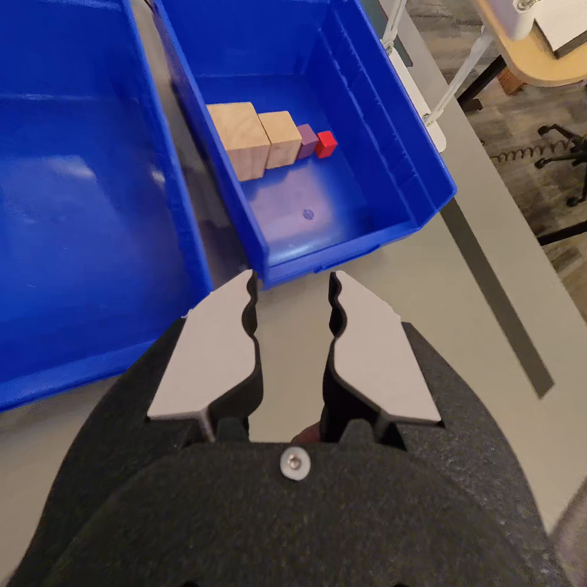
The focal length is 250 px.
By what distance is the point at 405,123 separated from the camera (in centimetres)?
26.4

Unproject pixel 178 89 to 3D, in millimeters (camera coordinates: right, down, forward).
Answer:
(-131, -231, 280)

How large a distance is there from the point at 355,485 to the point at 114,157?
1.097 ft

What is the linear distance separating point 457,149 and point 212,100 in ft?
1.33

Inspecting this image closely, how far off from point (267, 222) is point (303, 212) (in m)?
0.05

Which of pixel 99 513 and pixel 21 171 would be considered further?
pixel 21 171

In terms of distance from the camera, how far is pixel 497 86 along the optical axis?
6.386ft

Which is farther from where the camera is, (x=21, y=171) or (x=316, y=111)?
(x=316, y=111)

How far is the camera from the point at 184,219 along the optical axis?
0.18 metres

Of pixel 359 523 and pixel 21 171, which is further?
pixel 21 171

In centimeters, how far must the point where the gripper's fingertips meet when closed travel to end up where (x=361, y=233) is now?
21.5

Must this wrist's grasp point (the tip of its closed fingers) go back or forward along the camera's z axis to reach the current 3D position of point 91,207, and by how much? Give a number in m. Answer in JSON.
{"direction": "forward", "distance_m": 0.093}

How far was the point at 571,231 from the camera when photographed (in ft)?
4.60

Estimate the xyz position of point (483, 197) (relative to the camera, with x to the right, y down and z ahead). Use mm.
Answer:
(326, -165, 422)

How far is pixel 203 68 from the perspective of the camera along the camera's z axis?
0.980 ft

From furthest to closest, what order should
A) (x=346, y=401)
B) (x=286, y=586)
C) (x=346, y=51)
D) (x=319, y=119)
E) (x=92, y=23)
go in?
(x=319, y=119) > (x=346, y=51) > (x=92, y=23) > (x=346, y=401) > (x=286, y=586)

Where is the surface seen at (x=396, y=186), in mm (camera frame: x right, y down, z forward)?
(123, -128, 295)

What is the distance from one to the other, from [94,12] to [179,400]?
32.6cm

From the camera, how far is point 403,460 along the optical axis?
0.164ft

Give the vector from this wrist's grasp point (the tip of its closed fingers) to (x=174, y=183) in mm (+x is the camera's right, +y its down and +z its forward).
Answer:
(-88, -70, 37)

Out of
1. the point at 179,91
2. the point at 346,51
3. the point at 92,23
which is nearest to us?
the point at 92,23

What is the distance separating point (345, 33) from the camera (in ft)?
0.94

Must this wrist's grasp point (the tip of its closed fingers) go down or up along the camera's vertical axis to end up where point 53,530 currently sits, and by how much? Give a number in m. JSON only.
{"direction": "down", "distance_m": 0.052}

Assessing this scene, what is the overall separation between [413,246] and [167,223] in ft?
1.03

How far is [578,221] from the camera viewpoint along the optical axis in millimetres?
1862

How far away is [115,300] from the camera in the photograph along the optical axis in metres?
0.23
